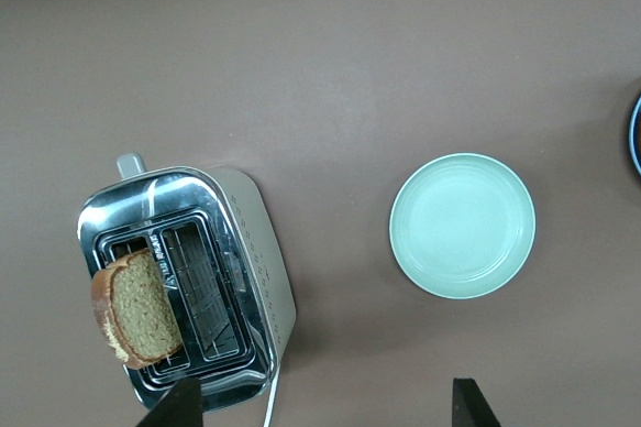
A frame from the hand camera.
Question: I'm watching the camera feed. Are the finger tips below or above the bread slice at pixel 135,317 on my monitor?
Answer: The finger tips appear below the bread slice at pixel 135,317 in the 2D image.

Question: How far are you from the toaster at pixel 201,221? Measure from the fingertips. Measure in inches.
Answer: The distance separating the toaster at pixel 201,221 from the fingertips is 11.3 inches.

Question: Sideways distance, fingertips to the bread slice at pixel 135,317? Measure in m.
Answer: Relative to the jaws, the side-to-side position of the bread slice at pixel 135,317 is 0.194 meters left.

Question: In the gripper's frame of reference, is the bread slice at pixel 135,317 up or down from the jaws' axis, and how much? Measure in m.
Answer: In the end effector's frame, the vertical correction needed to align with the bread slice at pixel 135,317 is 0.043 meters down.

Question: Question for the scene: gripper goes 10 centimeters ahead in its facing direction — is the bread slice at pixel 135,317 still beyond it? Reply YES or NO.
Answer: YES.

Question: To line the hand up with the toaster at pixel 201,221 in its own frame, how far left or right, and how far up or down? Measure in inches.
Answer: To line the gripper up with the toaster at pixel 201,221 in its own frame, it should move 5.4 inches left and 1.8 inches up.

